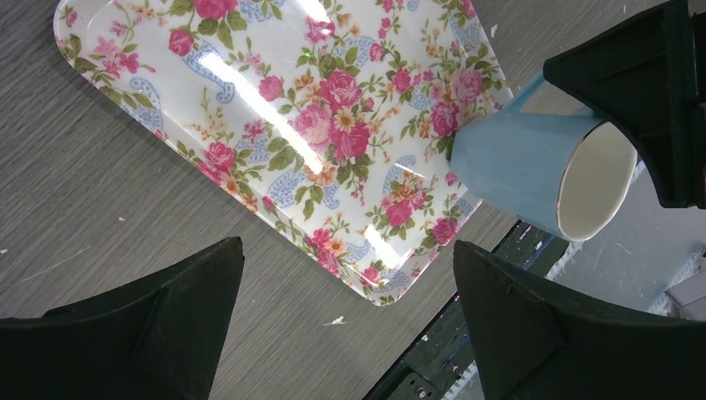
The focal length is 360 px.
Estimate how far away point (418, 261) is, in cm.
32.6
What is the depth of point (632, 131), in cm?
19.3
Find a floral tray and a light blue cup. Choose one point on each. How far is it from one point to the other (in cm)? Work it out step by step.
Floral tray: at (310, 96), depth ≈ 23.7 cm
Light blue cup: at (545, 164), depth ≈ 22.2 cm
Offset in the image plane ≈ 15.5 cm
Depth offset = 23.7 - 22.2 = 1.5 cm
Distance = sqrt(offset in the image plane^2 + depth offset^2) = sqrt(15.5^2 + 1.5^2) = 15.6 cm
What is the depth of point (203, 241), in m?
0.239
